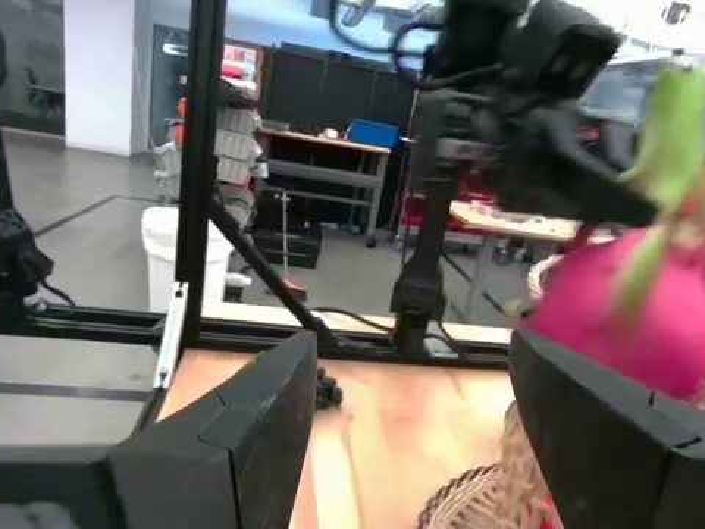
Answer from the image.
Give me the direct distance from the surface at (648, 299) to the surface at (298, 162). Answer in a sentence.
Measured in 3D, the distance from the surface at (648, 299) to the surface at (298, 162) is 3.87 metres.
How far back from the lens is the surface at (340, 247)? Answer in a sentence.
The range from the camera to the surface at (340, 247) is 4.28 metres.
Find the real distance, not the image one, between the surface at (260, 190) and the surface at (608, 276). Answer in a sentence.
A string stretched from the surface at (260, 190) to the surface at (608, 276) would measure 3.61 metres.
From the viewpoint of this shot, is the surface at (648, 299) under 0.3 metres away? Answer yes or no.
Yes
